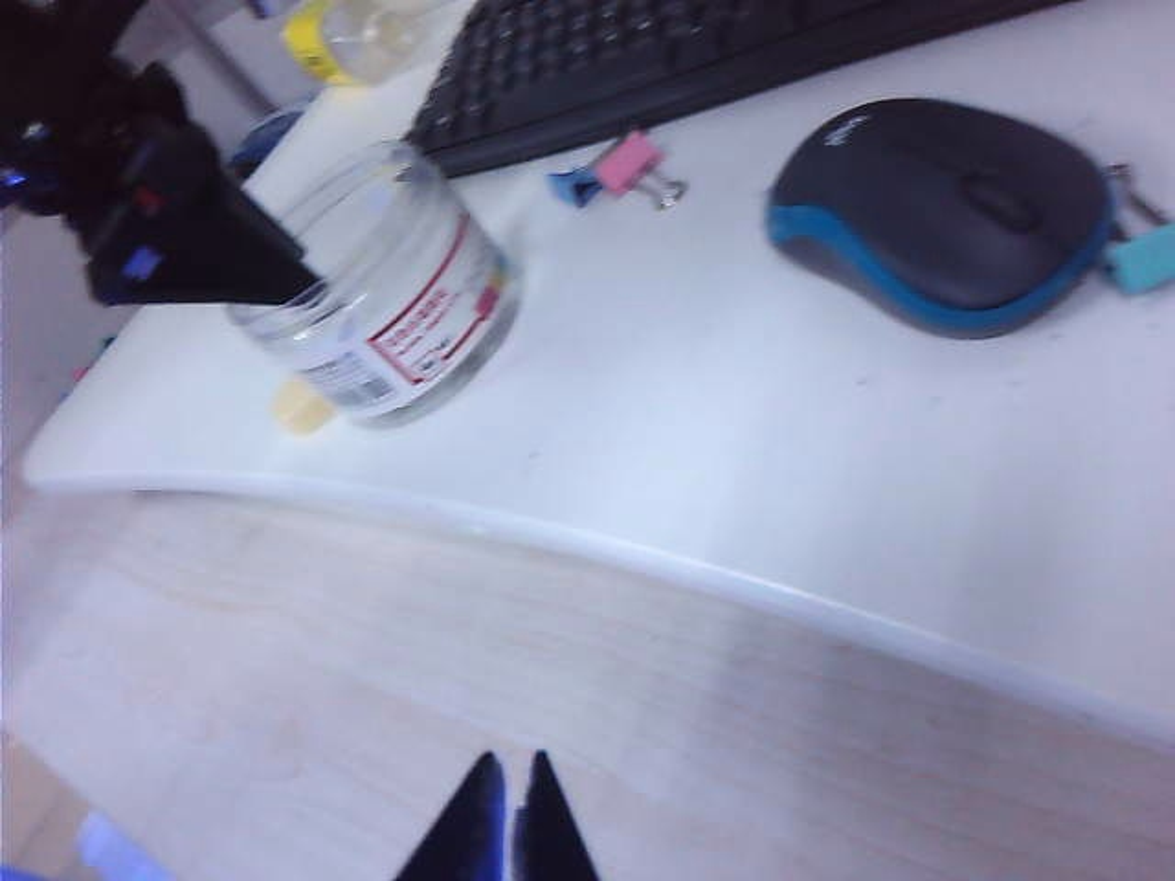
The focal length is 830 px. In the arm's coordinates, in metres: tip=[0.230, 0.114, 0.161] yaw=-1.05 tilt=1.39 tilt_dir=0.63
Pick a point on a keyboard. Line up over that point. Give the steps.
Keyboard: pixel (540, 78)
Going straight down, the gripper lands: below the picture
Gap right in the picture: about -0.058 m
Gap up in the picture: about 0.379 m
Picture right, in the arm's axes = (cos(yaw), sin(yaw)) = (cos(-1.05), sin(-1.05)) = (0.498, -0.867)
Picture up, in the arm's axes = (-sin(yaw), cos(yaw)) = (0.867, 0.498)
Move = gap right * picture right + gap up * picture up = -0.058 * (0.498, -0.867) + 0.379 * (0.867, 0.498) = (0.300, 0.239) m
Goal = tip + move = (0.230, 0.114) + (0.300, 0.239) = (0.530, 0.353) m
Distance to move = sqrt(0.300^2 + 0.239^2) = 0.384 m
Already lined up (within 0.02 m)? 0.384 >= 0.02, so no
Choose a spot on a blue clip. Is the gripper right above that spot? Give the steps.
Blue clip: pixel (577, 188)
Going straight down, the gripper lands: below the picture
Gap right in the picture: about -0.047 m
Gap up in the picture: about 0.296 m
Picture right, in the arm's axes = (cos(yaw), sin(yaw)) = (cos(-1.05), sin(-1.05)) = (0.498, -0.867)
Picture up, in the arm's axes = (-sin(yaw), cos(yaw)) = (0.867, 0.498)
Move = gap right * picture right + gap up * picture up = -0.047 * (0.498, -0.867) + 0.296 * (0.867, 0.498) = (0.233, 0.188) m
Goal = tip + move = (0.230, 0.114) + (0.233, 0.188) = (0.463, 0.302) m
Distance to move = sqrt(0.233^2 + 0.188^2) = 0.299 m
Lined up (within 0.02 m)? 0.299 >= 0.02, so no
